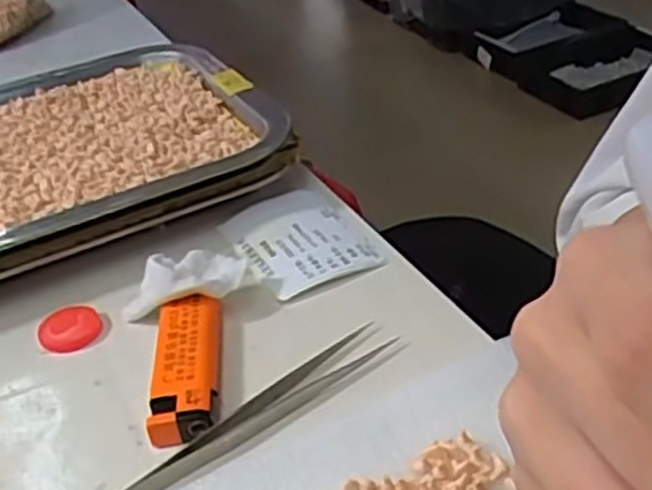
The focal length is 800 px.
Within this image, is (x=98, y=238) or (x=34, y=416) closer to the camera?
(x=34, y=416)

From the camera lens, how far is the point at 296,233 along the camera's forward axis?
1.238 ft

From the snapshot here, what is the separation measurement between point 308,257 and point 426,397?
0.10m

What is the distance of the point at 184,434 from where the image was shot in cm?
28.1

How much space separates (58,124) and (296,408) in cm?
24.4

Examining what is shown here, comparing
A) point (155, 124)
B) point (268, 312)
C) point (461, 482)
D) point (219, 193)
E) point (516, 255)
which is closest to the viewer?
point (461, 482)

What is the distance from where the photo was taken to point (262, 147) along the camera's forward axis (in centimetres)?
39.1

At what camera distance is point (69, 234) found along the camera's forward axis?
359 mm

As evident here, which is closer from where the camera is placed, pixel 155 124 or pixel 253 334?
pixel 253 334

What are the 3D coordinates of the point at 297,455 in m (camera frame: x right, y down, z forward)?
(-0.010, 0.071, 0.271)

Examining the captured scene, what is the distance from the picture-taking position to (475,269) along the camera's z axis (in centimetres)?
67.6

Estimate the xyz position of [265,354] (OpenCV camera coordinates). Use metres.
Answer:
(-0.024, 0.043, 0.315)

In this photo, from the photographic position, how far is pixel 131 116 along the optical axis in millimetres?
448

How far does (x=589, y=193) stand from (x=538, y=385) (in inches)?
8.51

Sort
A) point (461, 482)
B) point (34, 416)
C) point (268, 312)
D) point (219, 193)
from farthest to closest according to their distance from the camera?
point (219, 193), point (268, 312), point (34, 416), point (461, 482)

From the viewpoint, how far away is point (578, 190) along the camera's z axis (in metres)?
0.37

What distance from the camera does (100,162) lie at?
1.321ft

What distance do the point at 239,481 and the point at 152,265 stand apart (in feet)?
0.35

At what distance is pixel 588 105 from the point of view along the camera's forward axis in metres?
2.15

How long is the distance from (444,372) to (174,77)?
277mm

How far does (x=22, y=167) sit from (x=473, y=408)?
26.6 cm

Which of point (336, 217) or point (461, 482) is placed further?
point (336, 217)

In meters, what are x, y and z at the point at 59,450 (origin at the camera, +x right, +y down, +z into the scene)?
(-0.095, 0.073, 0.289)
